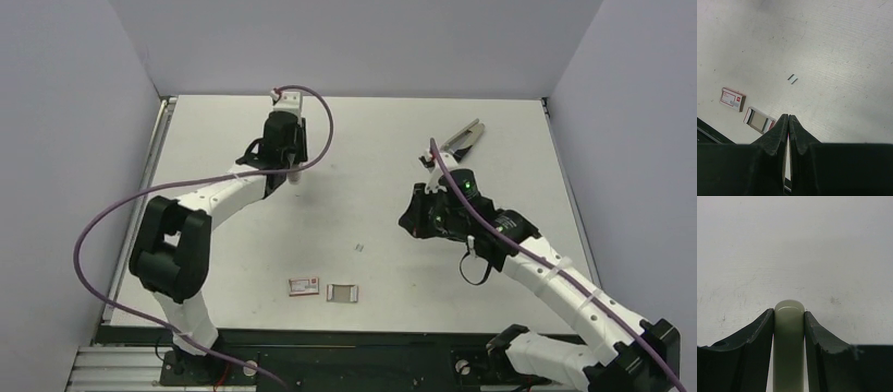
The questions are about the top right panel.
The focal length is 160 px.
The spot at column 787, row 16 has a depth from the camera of 33.4 cm.
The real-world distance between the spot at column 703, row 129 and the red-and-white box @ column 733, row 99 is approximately 14.7 cm.
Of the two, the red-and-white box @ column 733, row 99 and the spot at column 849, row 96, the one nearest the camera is the spot at column 849, row 96.
